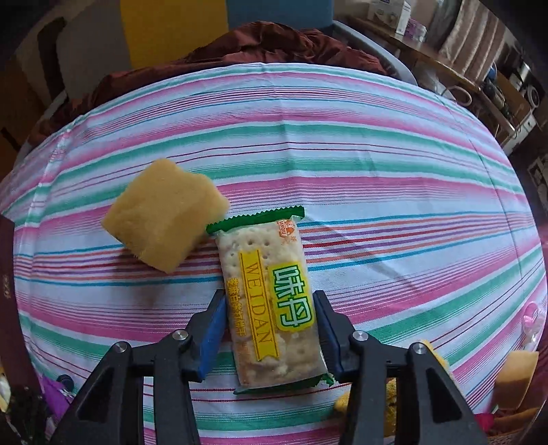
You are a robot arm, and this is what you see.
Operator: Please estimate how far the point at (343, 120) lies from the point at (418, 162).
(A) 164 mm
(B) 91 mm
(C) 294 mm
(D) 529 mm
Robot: B
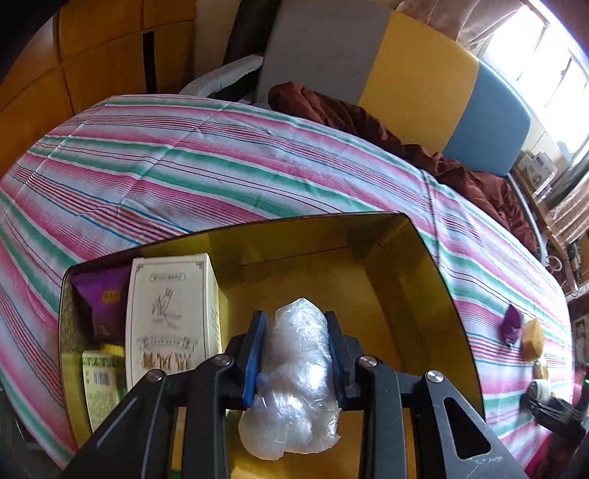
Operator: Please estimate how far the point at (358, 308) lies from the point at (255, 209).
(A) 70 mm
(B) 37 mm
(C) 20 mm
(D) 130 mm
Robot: D
